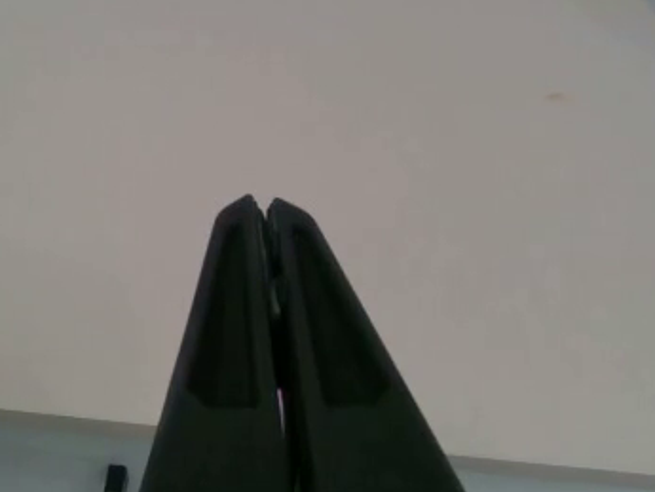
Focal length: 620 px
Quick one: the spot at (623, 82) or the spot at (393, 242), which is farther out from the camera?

The spot at (623, 82).

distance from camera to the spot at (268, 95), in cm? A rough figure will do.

46 cm.

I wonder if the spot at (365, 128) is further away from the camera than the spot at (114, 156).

Yes.

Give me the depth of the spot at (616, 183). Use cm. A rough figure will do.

46 cm.

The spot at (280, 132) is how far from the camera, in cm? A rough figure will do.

44 cm.

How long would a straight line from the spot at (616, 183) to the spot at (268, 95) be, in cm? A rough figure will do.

25 cm.

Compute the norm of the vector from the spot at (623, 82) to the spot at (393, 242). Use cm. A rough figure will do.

29 cm.

